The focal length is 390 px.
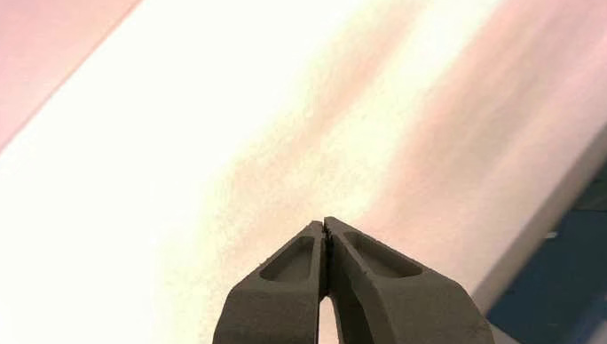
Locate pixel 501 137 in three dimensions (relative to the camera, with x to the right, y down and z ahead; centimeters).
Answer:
(15.3, -2.7, 29.7)

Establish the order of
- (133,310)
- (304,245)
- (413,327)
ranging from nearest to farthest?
(413,327) < (304,245) < (133,310)

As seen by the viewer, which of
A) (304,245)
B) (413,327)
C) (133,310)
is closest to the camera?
(413,327)

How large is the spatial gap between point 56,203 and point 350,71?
0.248 metres

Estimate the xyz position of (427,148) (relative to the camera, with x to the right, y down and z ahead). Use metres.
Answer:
(0.095, -0.018, 0.296)

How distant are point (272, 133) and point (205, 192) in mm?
68

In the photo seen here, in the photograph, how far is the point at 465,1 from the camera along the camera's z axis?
11.97 inches

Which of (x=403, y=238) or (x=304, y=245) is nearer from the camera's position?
(x=304, y=245)

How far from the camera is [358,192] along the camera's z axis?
0.293 meters

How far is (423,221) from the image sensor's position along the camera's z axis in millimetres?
292

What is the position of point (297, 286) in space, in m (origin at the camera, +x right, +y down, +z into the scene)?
(-0.001, 0.026, 0.086)

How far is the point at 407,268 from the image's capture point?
9.5cm

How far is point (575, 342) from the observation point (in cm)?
20.5

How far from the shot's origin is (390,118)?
11.70 inches

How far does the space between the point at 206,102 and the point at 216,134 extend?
0.026 metres

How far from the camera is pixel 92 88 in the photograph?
0.296 metres

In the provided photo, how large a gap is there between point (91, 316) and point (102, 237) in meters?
0.059

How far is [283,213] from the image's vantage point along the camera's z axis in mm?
291

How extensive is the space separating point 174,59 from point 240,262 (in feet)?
0.544

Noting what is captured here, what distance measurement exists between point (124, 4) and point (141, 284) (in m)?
0.212

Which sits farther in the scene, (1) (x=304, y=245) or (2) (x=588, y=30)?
(2) (x=588, y=30)

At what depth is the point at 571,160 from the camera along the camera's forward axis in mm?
296

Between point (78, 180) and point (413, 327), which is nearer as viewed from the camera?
point (413, 327)
